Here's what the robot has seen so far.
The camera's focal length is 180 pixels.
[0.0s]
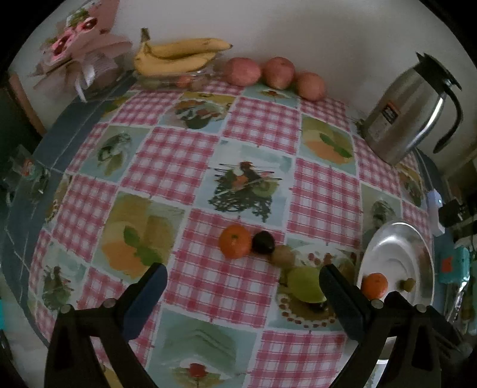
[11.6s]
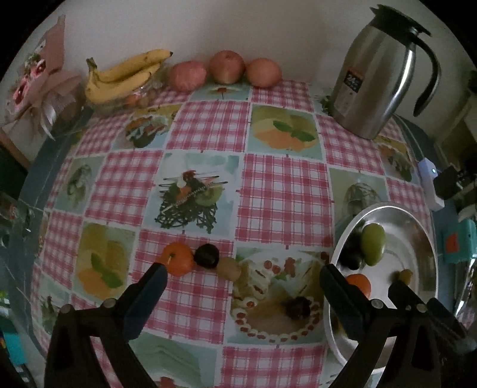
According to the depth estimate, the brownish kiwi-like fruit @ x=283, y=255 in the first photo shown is 19.6 centimeters from the camera.
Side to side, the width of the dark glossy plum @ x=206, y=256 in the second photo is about 2.7 centimeters.
